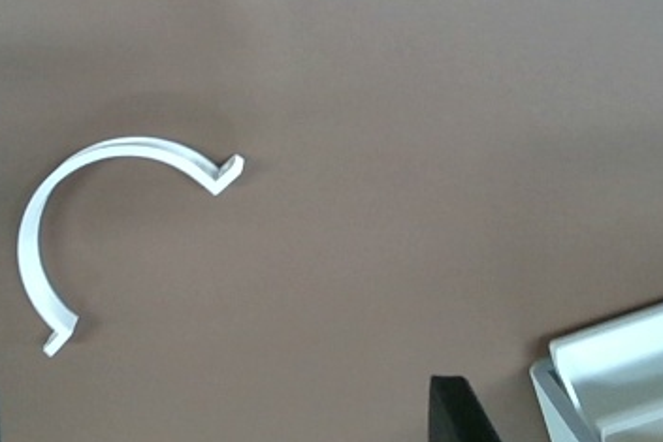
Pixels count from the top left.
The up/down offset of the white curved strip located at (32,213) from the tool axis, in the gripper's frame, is 3.4 cm down.
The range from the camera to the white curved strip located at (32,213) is 51.1 cm.
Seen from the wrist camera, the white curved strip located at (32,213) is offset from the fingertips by 15.2 cm left.
